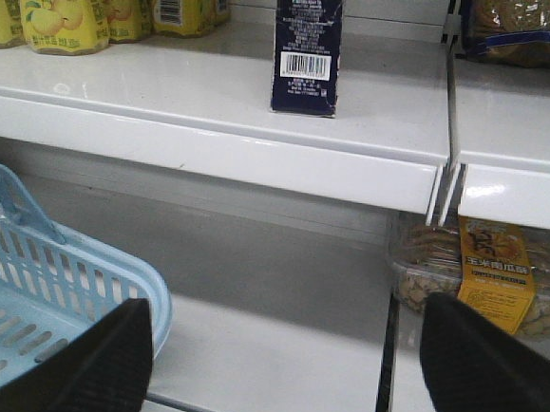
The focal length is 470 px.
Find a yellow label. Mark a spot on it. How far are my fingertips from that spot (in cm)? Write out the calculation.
Where the fingertips would meet: pixel (285, 330), depth ≈ 12.0 cm
Yellow label: pixel (498, 287), depth ≈ 50.3 cm
Ahead = object depth − fingertip depth = 50.3 − 12.0 = 38.3 cm
Right of the fingertips ≈ 22.6 cm
Down from the fingertips ≈ 4.9 cm
Total distance = √(ahead² + right² + down²) = √(38.3² + 22.6² + 4.9²) = 44.7 cm
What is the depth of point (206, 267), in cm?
65.5
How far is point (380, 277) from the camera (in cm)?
65.0
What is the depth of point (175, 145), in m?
0.31
